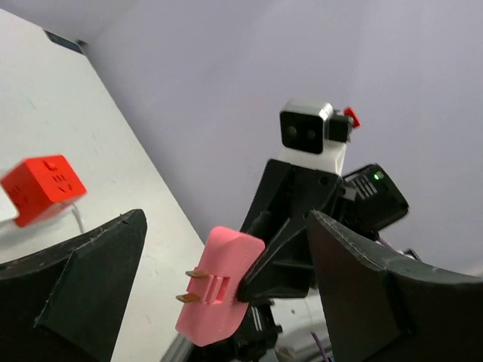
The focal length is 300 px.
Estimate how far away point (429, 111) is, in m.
0.655
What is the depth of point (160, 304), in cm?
51.2
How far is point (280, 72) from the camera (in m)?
0.726
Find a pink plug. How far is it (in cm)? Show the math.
Location: (212, 314)
Edge pixels: (195, 344), (239, 232)
Apparent size = sqrt((239 - 195)^2 + (344 - 232)^2) = 120 px
Real size: about 6.5 cm
Distance from the camera = focal length * real size / apparent size = 300 * 6.5 / 120 = 16.2 cm
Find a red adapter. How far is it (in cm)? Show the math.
Location: (42, 185)
Edge pixels: (21, 162), (56, 214)
Apparent size = sqrt((56 - 21)^2 + (214 - 162)^2) = 63 px
Real size: about 7.3 cm
Distance from the camera = focal length * real size / apparent size = 300 * 7.3 / 63 = 34.8 cm
